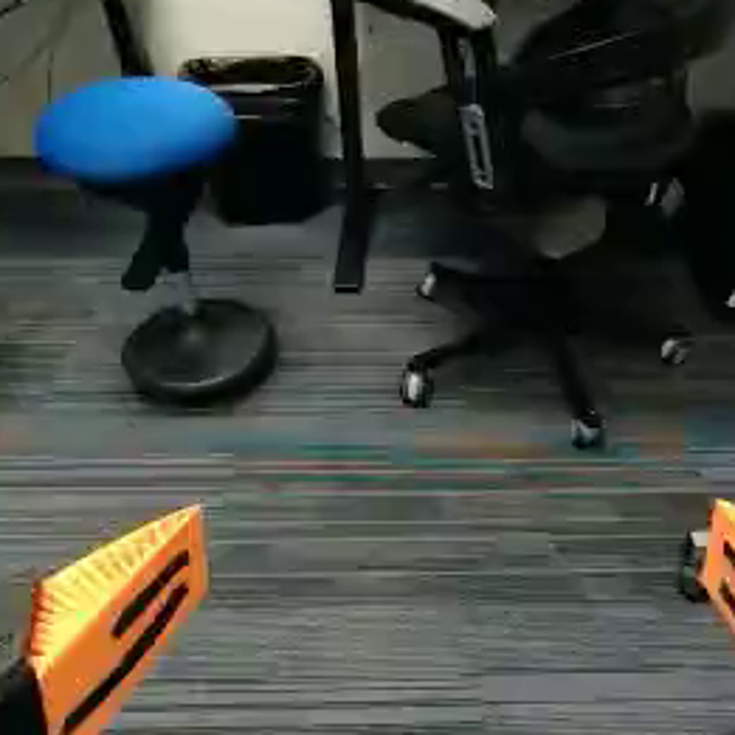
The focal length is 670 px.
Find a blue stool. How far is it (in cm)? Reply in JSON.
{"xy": [136, 142], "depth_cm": 104.4}
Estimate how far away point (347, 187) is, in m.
1.927
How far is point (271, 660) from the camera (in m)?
1.021
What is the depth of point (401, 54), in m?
1.929
